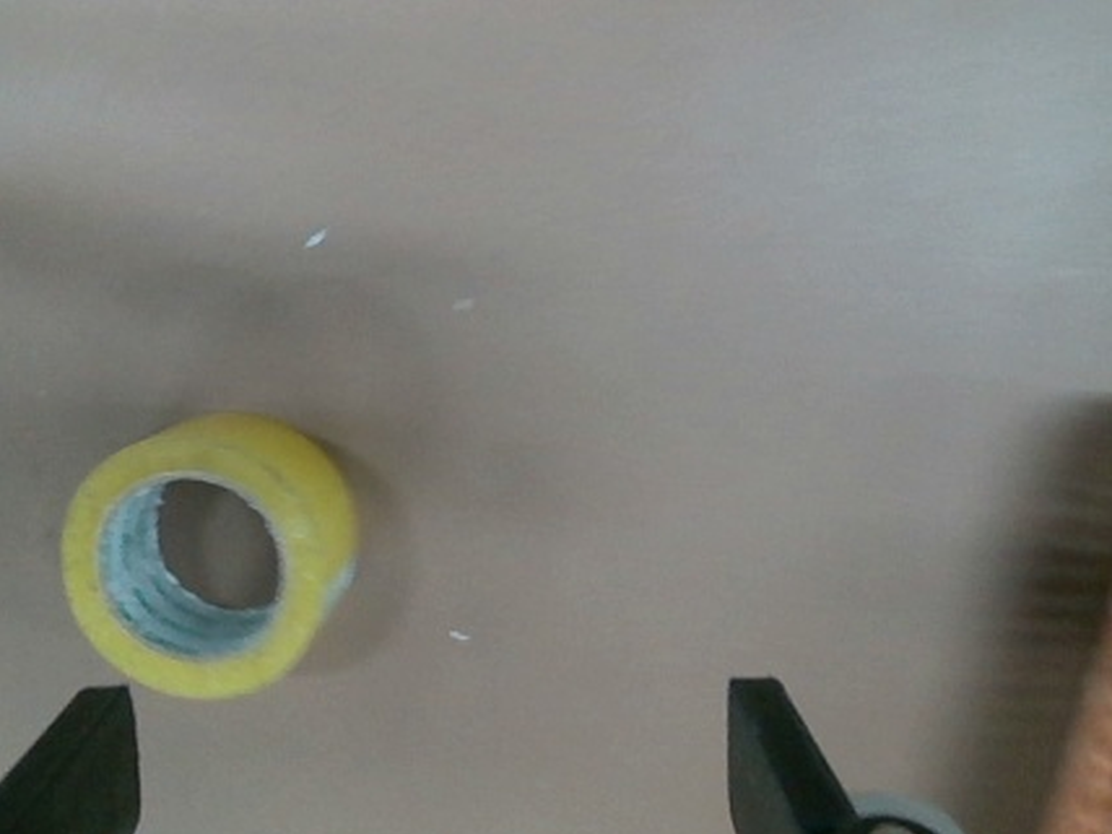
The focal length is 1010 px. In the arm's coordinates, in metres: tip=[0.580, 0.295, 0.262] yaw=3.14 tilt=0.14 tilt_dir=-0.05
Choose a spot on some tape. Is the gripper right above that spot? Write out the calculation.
Tape: pixel (211, 554)
Going straight down, the gripper lands at: (555, 411)
Gap right in the picture ≈ -0.152 m
Gap up in the picture ≈ -0.066 m
Picture right, in the arm's axes = (cos(yaw), sin(yaw)) = (cos(3.14), sin(3.14)) = (-1.000, 0.002)
Picture up, in the arm's axes = (-sin(yaw), cos(yaw)) = (-0.002, -1.000)
Move = gap right × picture right + gap up × picture up = -0.152 × (-1.000, 0.002) + (-0.066) × (-0.002, -1.000) = (0.152, 0.066) m
Target = tip + move = (0.580, 0.295) + (0.152, 0.066) = (0.732, 0.361) m
Distance to move = √(0.152² + 0.066²) = 0.166 m
Lined up (within 0.02 m)? 0.166 ≥ 0.02, so no
